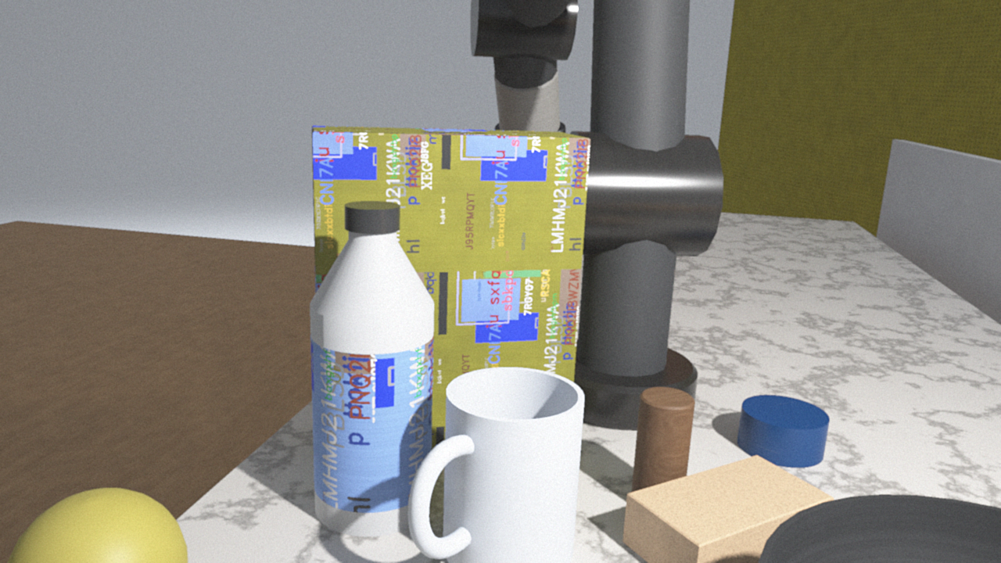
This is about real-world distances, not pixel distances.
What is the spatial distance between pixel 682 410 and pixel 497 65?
51.5 centimetres

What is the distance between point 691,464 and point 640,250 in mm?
156

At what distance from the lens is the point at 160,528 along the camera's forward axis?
0.33 meters

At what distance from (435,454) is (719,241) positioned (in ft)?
3.43

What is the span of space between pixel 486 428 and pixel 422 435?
7.4 centimetres

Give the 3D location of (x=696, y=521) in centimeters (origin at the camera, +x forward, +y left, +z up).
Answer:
(39.7, -10.2, -12.5)

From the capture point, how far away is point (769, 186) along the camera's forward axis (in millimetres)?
4532

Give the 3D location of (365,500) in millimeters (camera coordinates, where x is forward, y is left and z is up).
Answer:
(421, 75, -121)

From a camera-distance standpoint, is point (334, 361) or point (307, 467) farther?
point (307, 467)

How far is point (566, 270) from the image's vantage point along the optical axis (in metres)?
0.51

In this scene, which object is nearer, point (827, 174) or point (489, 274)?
point (489, 274)

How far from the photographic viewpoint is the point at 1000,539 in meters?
0.34

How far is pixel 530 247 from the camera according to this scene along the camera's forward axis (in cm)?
50.4

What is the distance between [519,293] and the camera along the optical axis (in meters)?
0.51

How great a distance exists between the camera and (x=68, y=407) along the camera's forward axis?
2.56 metres

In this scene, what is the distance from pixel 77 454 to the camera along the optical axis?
2257mm

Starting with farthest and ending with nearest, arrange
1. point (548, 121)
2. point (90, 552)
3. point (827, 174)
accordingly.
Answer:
point (827, 174), point (548, 121), point (90, 552)
